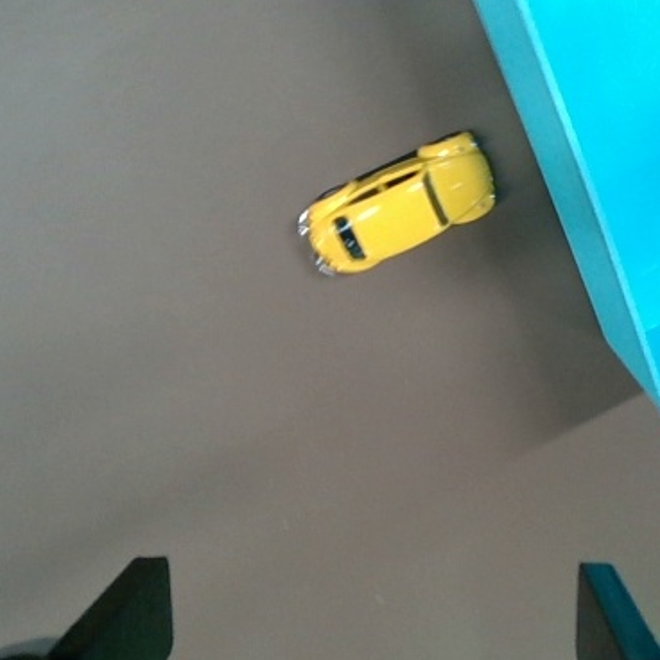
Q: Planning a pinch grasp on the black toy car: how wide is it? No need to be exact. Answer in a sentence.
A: I can't find the black toy car in this picture.
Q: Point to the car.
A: <400, 207>
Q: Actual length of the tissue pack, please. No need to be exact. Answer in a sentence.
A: I'd need a view that shows the tissue pack, and this one doesn't.
